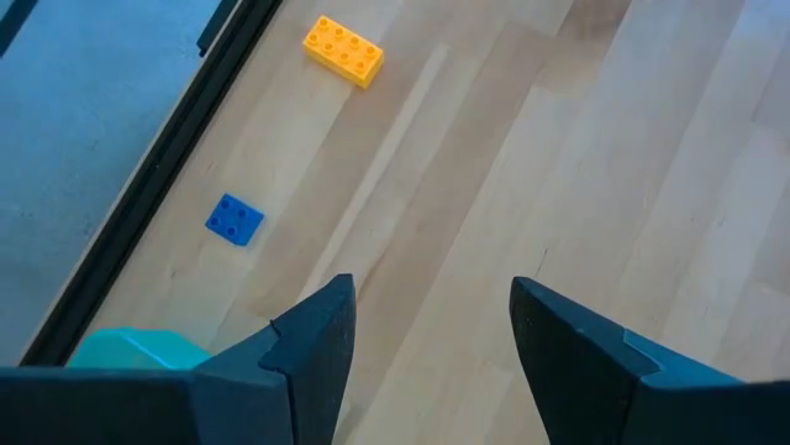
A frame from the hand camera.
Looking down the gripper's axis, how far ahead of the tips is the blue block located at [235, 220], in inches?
8.4 in
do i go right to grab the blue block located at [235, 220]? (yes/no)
no
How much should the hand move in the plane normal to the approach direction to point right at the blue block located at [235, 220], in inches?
5.7 in left and 2.0 in down
